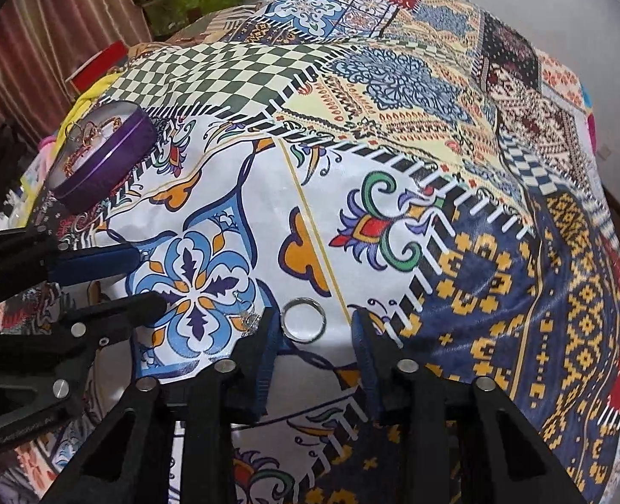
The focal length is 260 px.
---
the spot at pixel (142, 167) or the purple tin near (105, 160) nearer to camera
the purple tin near (105, 160)
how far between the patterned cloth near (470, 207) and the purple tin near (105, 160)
230 mm
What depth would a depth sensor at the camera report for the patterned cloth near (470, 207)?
113 mm
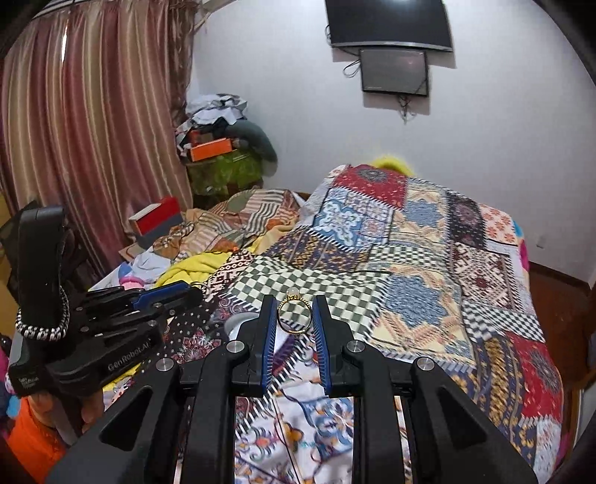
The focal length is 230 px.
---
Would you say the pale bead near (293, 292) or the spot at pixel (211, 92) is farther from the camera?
the spot at pixel (211, 92)
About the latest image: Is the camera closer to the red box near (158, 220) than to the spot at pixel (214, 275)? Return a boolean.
false
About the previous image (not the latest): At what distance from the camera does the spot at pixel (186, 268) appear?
133 mm
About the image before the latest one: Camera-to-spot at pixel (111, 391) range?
99 mm
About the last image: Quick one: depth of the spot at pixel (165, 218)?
1087 mm
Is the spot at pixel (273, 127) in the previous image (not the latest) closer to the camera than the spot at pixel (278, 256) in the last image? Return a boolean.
true
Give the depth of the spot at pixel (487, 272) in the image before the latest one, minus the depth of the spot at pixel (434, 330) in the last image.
-172 mm
